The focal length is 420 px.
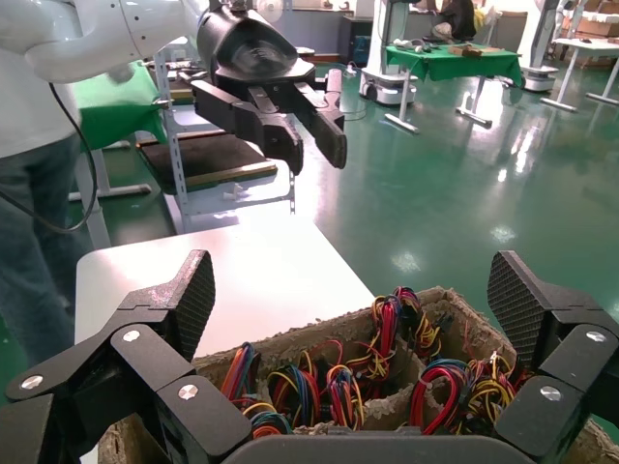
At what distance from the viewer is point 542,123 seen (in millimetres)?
3840

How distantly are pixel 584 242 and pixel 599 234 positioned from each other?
0.482 ft

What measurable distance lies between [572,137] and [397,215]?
221.6 cm

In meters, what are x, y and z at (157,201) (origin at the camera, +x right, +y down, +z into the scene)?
(-0.792, -0.159, 2.223)

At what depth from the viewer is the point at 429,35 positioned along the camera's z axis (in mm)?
5983

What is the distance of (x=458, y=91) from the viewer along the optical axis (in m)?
4.569

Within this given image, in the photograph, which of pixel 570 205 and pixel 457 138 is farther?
pixel 457 138

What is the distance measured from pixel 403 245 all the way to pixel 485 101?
2938 millimetres

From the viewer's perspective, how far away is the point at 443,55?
3.188 metres

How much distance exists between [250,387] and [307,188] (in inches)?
91.26

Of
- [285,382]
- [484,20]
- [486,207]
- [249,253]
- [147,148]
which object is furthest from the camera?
[484,20]

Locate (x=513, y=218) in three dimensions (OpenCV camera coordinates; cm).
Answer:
(116.0, -7.5, 236.2)

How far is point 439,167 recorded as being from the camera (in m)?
2.922

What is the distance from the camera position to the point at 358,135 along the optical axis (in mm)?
3486

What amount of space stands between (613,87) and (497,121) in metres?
2.514

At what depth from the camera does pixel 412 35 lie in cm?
594.9

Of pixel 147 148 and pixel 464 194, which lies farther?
pixel 464 194

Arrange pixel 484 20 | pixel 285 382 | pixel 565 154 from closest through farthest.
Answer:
pixel 285 382 → pixel 565 154 → pixel 484 20

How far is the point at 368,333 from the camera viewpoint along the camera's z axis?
477 mm

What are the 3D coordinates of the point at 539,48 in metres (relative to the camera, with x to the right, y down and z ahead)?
(2.676, -2.137, 4.819)

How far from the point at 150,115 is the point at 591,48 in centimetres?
451.6

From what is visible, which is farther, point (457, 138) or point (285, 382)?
point (457, 138)

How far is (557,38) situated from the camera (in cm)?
499.8
